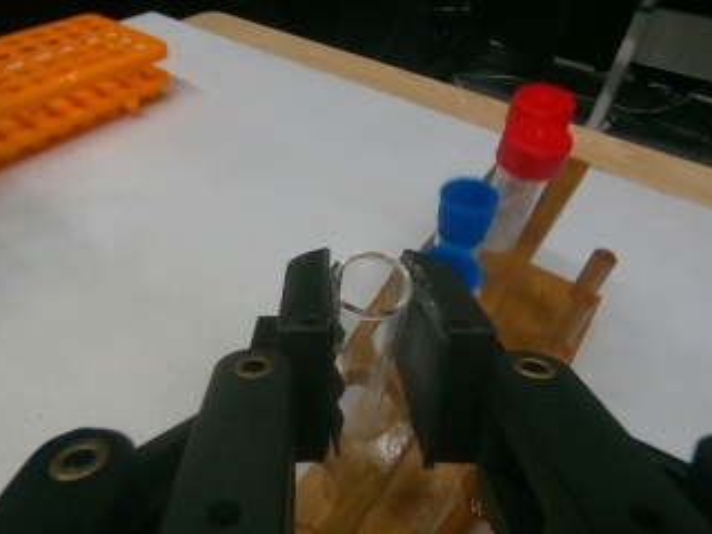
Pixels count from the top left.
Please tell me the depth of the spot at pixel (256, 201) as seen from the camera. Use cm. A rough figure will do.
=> 33 cm.
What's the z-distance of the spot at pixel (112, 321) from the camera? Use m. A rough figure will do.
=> 0.25 m.
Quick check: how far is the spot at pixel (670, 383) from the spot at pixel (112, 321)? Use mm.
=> 287 mm.
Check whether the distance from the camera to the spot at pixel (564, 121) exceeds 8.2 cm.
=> Yes.
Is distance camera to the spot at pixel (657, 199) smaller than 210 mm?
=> No.
